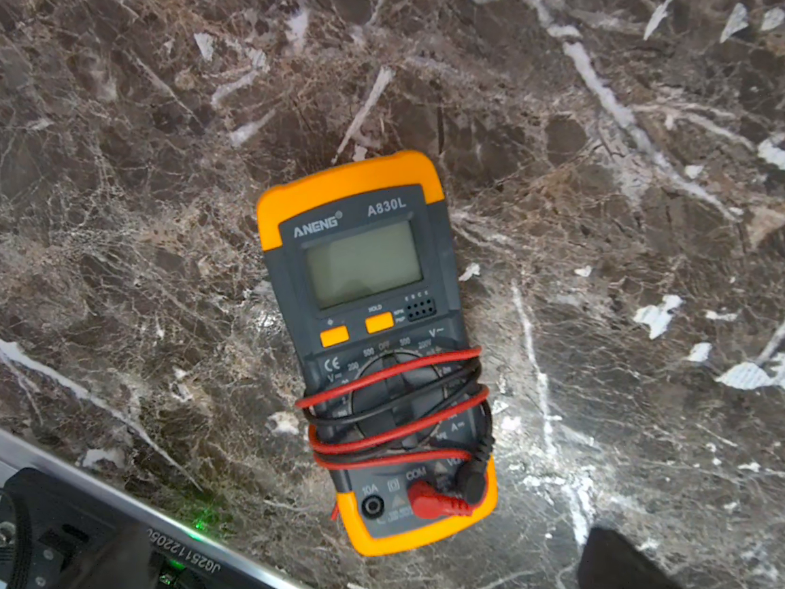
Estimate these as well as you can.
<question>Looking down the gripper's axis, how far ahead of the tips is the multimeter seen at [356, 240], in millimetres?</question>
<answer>Roughly 95 mm ahead of the tips.</answer>
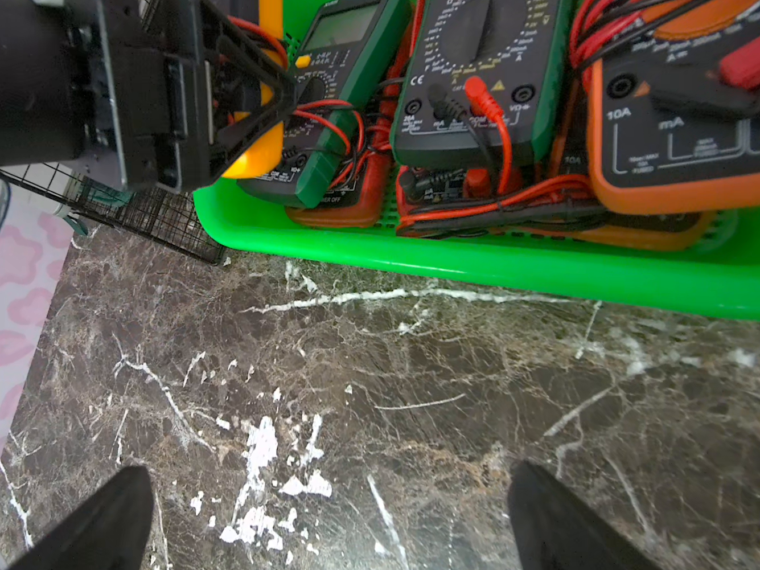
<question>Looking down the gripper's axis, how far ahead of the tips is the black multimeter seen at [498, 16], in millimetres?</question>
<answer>Roughly 176 mm ahead of the tips.</answer>
